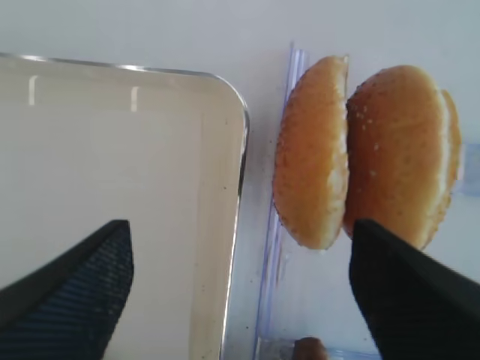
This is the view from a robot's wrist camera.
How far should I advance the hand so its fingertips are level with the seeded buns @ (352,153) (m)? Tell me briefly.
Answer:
The gripper's remaining advance to be level with the seeded buns @ (352,153) is 0.049 m.
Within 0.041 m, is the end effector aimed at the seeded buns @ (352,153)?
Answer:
No.
